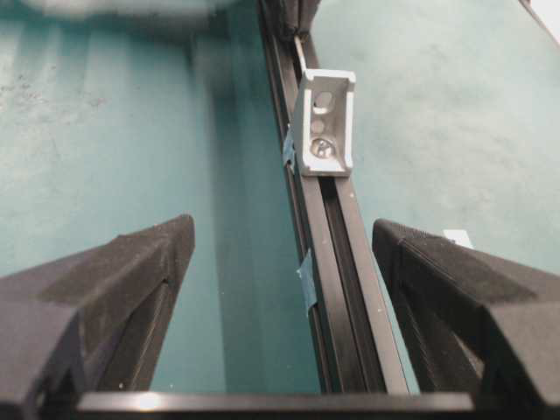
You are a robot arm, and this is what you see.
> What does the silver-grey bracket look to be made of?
Metal, probably aluminium.
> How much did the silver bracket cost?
Can't tell from the photo.
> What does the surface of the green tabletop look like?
Scuffed, with small specks and scratches.
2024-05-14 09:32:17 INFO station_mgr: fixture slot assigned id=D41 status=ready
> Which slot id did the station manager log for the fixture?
The log gives the fixture slot id as D41.
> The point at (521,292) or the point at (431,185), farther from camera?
The point at (431,185).
